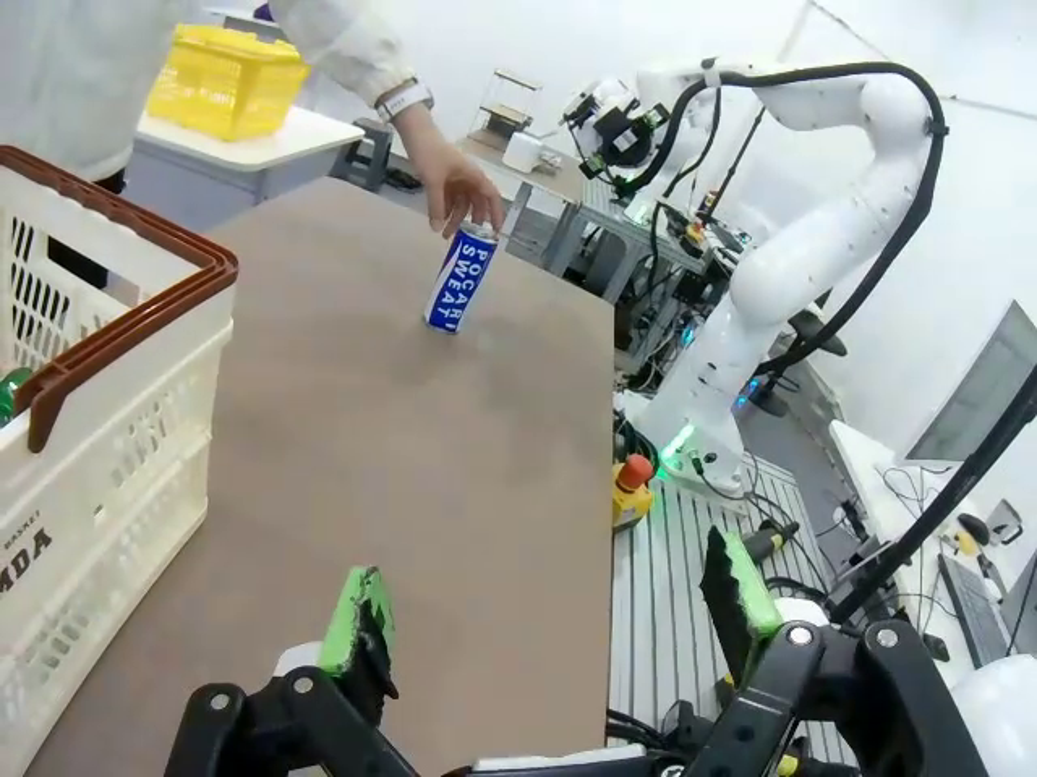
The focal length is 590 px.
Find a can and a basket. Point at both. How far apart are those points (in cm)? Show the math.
Can: pixel (473, 246), depth: about 68.2 cm
Basket: pixel (229, 84), depth: about 89.7 cm
Difference across the image: about 63.8 cm
Depth difference = 89.7 - 68.2 = 21.5 cm
Straight-line distance = sqrt(difference across the image^2 + depth difference^2) = sqrt(63.8^2 + 21.5^2) = 67.3 cm
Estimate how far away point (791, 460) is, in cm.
288.0
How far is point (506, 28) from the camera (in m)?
3.45
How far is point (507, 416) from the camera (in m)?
0.65
